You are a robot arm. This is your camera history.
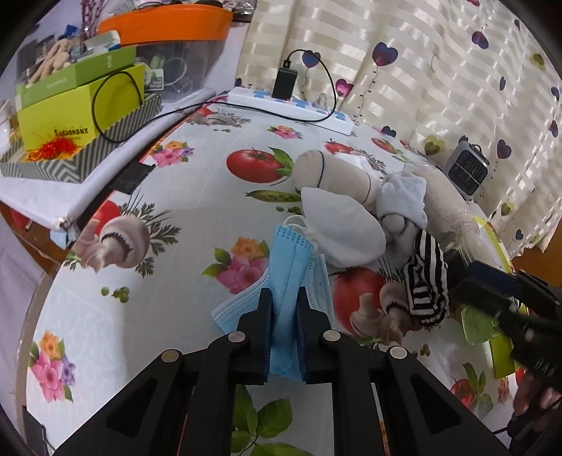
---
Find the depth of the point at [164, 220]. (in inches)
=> 6.4 inches
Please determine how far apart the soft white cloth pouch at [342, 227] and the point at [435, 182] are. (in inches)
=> 7.2 inches
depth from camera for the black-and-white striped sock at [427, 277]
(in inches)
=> 6.0 inches
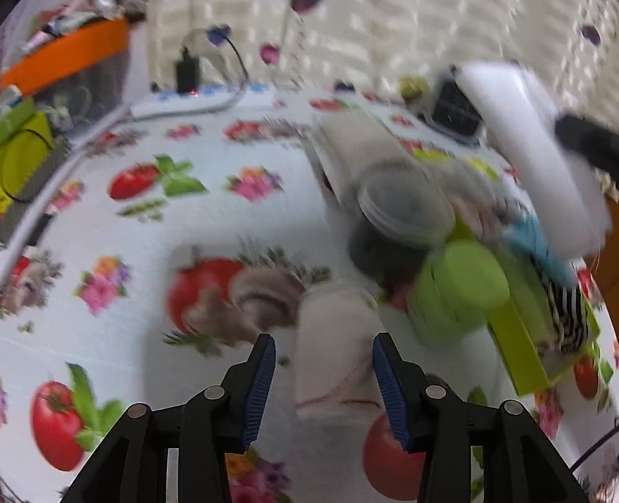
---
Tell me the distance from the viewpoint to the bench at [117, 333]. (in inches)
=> 5.8 inches
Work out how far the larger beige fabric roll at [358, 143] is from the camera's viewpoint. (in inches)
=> 8.7 inches
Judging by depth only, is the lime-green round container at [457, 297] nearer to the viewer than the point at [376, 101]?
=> Yes
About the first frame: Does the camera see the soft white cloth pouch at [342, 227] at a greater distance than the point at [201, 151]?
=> No
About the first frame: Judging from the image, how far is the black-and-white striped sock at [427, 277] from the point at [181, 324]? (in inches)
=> 7.6 inches
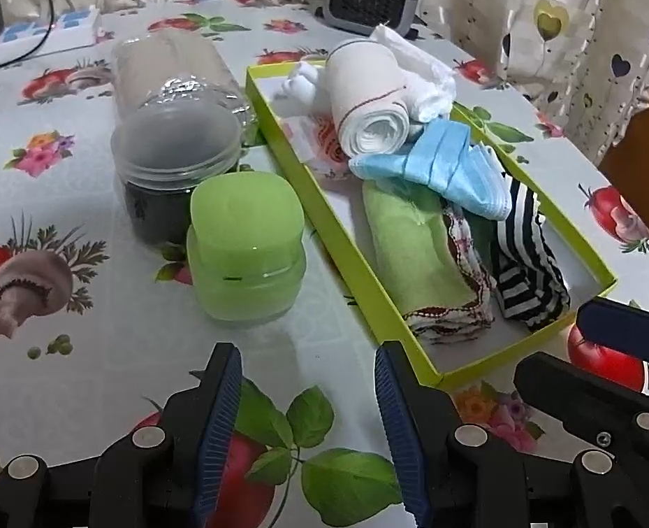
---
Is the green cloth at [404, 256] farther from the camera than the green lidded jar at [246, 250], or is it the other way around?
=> The green cloth
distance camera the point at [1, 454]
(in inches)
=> 5.6 inches
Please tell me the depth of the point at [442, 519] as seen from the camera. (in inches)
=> 2.7 inches
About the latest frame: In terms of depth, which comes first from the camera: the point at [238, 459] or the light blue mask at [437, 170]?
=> The point at [238, 459]
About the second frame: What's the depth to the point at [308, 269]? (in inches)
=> 7.9 inches
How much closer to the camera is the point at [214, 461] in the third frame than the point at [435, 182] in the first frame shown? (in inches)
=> 5.5 inches
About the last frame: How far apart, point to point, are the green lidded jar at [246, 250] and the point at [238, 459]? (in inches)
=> 3.5 inches
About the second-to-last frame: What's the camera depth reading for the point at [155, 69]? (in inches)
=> 16.3 inches
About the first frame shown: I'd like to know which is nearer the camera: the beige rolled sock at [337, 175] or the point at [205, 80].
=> The beige rolled sock at [337, 175]
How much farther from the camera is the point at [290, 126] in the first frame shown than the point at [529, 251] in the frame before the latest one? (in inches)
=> 6.9 inches
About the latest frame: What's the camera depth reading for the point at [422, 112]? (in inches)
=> 10.3 inches
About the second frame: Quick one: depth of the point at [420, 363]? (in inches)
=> 6.4 inches
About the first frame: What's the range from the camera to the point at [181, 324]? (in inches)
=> 4.7 inches
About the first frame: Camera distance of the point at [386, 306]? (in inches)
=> 6.4 inches
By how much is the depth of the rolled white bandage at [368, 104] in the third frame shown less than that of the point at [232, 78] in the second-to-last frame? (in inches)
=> 9.4 inches
